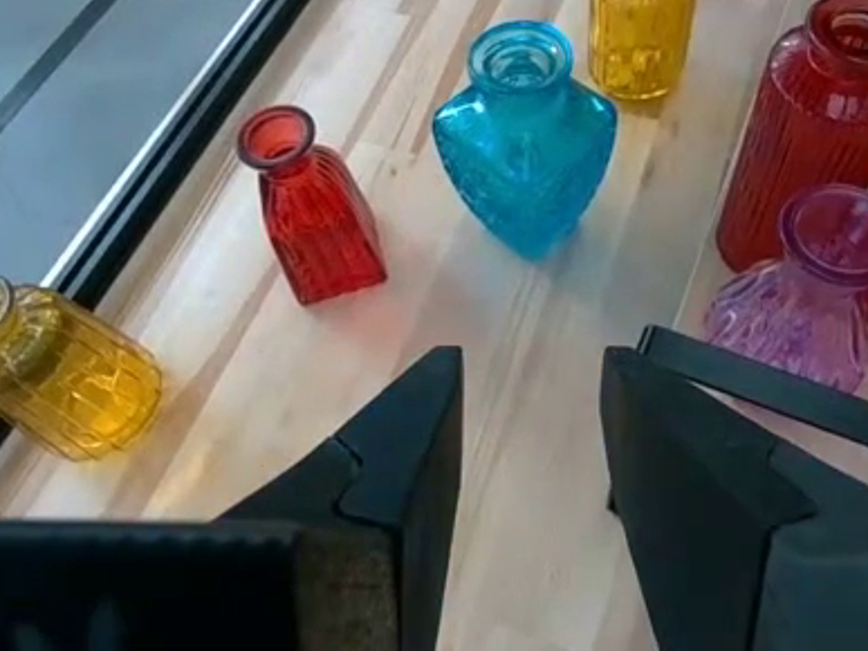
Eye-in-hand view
Question: Is the list [the slim red vase at 319,216, the pink vase at 788,315] already sorted by image x from smallest to largest, with x growing rightward?
Answer: yes

Question: If a cloth is pulled across the picture starting from the left edge, which gets covered first: the slim red vase at 319,216 or the pink vase at 788,315?
Answer: the slim red vase

